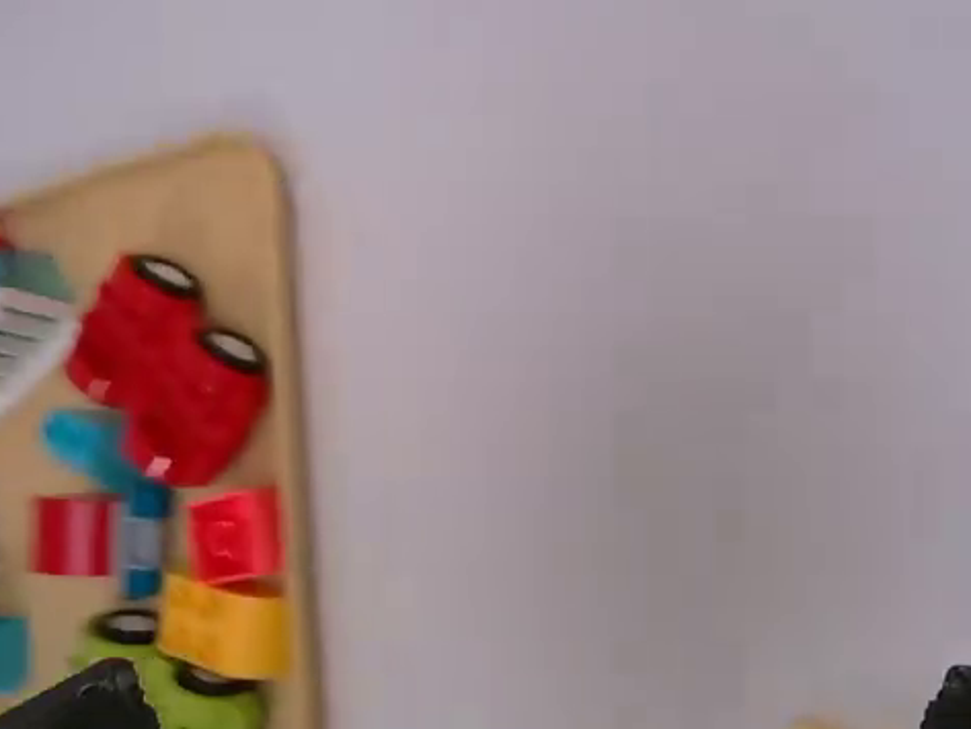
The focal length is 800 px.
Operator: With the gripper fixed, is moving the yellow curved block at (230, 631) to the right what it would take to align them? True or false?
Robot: True
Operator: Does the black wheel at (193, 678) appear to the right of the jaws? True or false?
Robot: False
